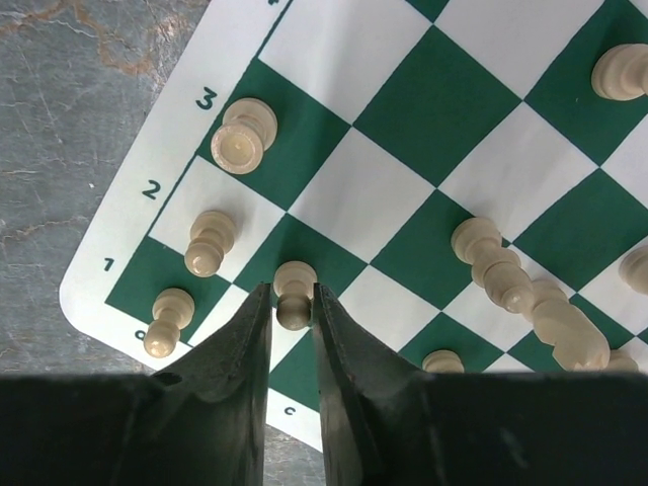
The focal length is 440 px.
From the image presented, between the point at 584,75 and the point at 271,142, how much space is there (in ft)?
0.32

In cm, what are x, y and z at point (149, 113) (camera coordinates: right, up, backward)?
(-5.7, 4.2, -13.9)

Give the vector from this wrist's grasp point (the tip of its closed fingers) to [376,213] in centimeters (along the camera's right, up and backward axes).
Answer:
(2.9, 2.8, -0.7)

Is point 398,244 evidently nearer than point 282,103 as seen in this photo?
No

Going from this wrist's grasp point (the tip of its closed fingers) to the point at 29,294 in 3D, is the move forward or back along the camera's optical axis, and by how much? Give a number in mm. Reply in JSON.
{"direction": "forward", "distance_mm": 19}

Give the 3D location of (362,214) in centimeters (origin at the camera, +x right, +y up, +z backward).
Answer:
(1.4, 1.0, -15.6)

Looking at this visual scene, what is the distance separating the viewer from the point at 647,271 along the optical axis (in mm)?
160

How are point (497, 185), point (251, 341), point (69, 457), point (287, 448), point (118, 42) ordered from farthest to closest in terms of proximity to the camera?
point (287, 448), point (497, 185), point (118, 42), point (251, 341), point (69, 457)

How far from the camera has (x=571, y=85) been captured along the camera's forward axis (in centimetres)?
13.8

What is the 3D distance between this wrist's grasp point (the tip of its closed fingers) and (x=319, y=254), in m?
0.02

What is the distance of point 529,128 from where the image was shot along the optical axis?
14.4 centimetres

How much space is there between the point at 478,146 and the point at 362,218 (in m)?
0.04

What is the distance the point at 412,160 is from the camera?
14.8cm

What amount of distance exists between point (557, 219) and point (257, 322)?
4.52 inches

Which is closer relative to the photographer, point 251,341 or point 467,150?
point 251,341

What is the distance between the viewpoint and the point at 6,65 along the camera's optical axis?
5.12 inches

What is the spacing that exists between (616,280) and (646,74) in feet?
0.27

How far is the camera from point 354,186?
0.15m

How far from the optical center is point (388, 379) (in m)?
0.07

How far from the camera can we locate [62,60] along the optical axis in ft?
0.43

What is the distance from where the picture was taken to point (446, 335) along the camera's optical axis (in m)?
0.18

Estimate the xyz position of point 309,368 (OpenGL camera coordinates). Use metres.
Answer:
(-0.007, -0.054, -0.188)

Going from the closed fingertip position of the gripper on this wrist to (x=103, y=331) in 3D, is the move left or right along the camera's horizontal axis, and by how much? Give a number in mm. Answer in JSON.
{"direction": "left", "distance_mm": 81}

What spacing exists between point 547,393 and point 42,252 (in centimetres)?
17.7

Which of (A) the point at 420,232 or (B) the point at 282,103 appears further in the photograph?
(A) the point at 420,232

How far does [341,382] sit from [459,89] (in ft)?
0.34

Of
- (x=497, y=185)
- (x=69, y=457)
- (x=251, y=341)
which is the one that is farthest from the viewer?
(x=497, y=185)
